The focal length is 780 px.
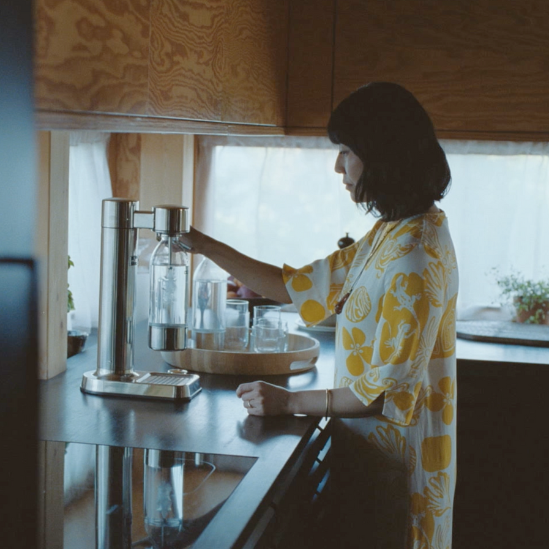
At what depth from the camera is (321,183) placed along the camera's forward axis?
3151 millimetres

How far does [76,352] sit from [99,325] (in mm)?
443

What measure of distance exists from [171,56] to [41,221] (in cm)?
60

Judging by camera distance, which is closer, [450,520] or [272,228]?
[450,520]

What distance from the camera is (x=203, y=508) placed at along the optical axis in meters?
1.10

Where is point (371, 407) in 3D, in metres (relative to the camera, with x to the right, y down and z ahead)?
(0.19, 0.26, 1.51)

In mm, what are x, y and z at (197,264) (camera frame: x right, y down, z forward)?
(-315, -43, 3181)

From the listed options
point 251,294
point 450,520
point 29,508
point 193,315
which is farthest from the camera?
point 251,294

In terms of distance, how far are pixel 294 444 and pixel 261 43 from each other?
115cm

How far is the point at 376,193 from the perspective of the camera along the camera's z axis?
160cm

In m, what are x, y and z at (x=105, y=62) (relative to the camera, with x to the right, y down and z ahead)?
(-0.22, -0.28, 1.02)

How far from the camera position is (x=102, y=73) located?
1.01 meters

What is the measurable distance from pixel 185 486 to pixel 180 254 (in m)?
0.59

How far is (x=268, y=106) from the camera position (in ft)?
7.36

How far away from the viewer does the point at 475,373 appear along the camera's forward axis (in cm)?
250

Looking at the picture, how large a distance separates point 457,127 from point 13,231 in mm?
2251

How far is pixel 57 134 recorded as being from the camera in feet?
5.78

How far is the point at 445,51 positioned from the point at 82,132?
1.17m

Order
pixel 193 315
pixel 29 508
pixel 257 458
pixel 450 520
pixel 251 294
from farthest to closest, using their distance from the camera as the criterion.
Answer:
pixel 251 294, pixel 193 315, pixel 450 520, pixel 257 458, pixel 29 508

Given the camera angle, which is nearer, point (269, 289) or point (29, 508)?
point (29, 508)

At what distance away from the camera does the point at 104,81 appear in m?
1.03

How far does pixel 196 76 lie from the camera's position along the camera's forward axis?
1.46m
